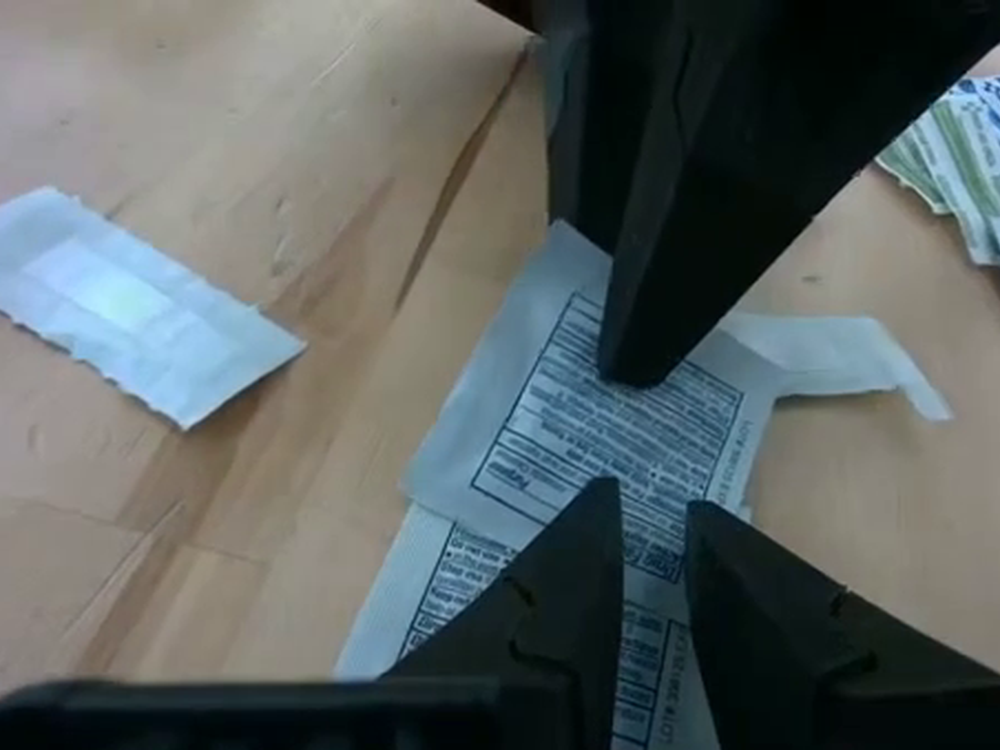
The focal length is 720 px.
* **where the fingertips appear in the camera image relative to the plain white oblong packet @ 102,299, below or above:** below
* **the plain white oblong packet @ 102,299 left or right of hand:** left
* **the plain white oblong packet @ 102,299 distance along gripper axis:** 20 mm
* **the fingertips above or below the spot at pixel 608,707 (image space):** above
